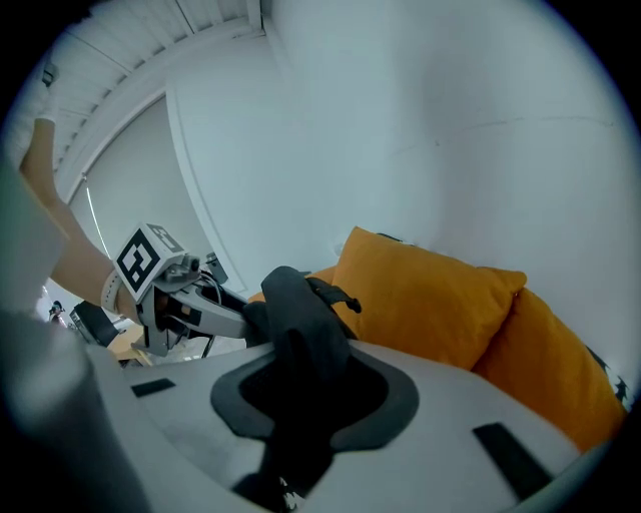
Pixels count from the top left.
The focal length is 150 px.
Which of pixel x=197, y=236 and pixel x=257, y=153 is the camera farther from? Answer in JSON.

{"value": "pixel x=197, y=236"}

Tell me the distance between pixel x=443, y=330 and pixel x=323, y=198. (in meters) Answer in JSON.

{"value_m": 1.127}

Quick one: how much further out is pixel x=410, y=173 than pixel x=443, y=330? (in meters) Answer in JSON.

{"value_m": 0.166}

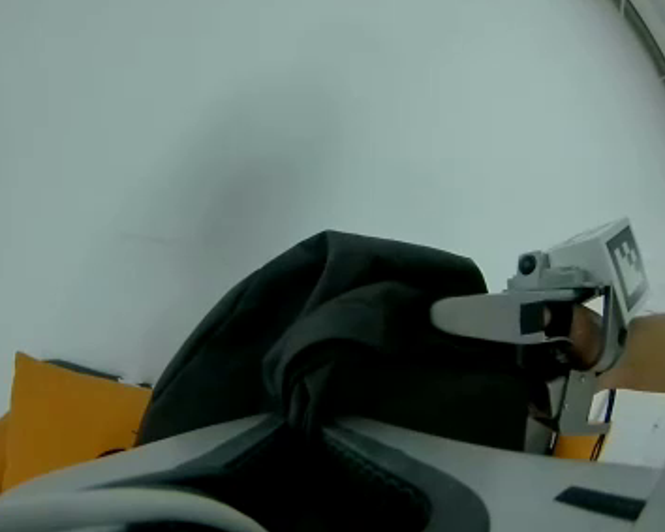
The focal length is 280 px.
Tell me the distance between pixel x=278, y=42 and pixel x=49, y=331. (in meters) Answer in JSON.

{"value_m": 0.717}

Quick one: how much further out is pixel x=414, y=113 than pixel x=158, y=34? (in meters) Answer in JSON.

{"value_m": 0.186}

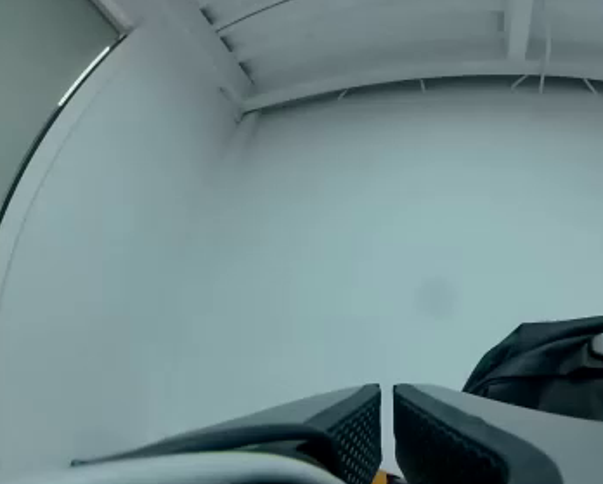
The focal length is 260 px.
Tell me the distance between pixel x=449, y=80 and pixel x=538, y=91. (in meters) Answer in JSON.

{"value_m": 0.596}

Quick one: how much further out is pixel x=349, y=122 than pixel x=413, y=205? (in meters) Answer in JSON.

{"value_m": 0.453}

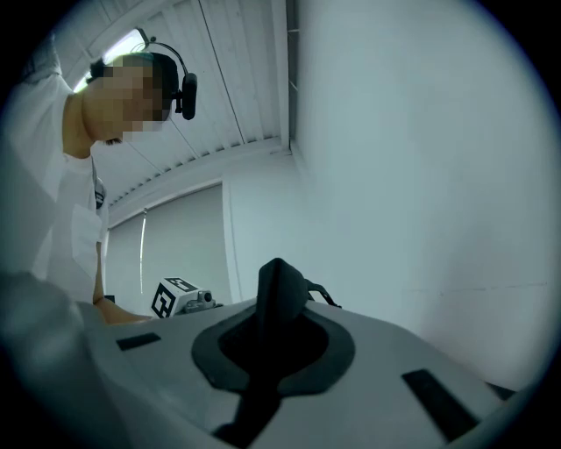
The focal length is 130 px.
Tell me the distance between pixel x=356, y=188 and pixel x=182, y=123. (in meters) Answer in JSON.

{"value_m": 1.889}

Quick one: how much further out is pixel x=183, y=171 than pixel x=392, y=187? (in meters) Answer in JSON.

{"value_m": 1.125}

